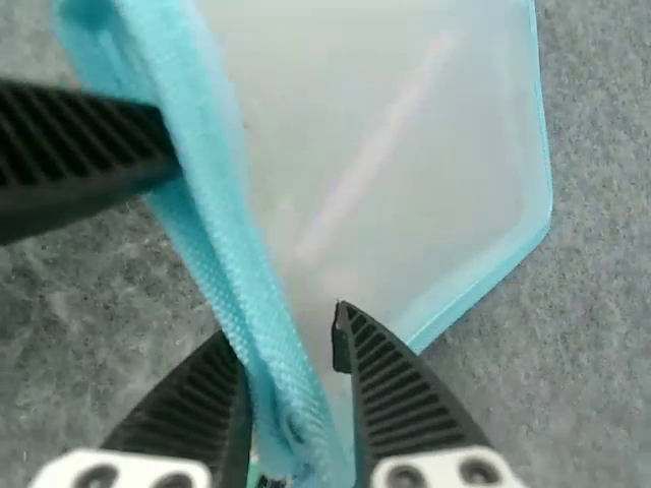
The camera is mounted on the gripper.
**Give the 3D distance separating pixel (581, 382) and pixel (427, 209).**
4.9 inches

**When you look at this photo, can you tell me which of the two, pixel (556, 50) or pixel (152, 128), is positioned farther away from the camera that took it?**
Pixel (556, 50)

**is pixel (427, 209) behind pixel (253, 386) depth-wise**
Yep

